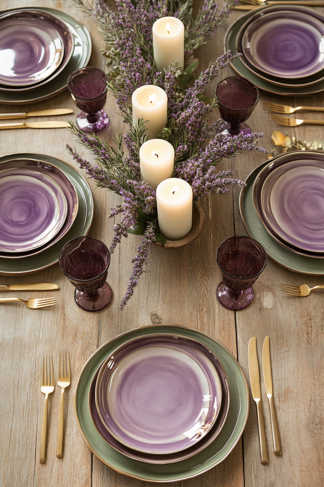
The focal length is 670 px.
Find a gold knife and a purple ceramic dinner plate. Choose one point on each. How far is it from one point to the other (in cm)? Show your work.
Gold knife: at (257, 396), depth ≈ 122.8 cm
Purple ceramic dinner plate: at (171, 455), depth ≈ 114.1 cm
Difference across the image ≈ 17.9 cm
Depth difference = 122.8 - 114.1 = 8.7 cm
Distance = √(difference across the image² + depth difference²) = √(17.9² + 8.7²) = 19.9 cm
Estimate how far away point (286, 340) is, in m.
1.300
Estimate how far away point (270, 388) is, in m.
1.237
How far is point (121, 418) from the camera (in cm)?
117.9
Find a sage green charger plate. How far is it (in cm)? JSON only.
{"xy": [186, 463], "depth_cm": 115.4}
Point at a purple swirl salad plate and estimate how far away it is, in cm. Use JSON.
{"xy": [159, 393], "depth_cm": 120.6}
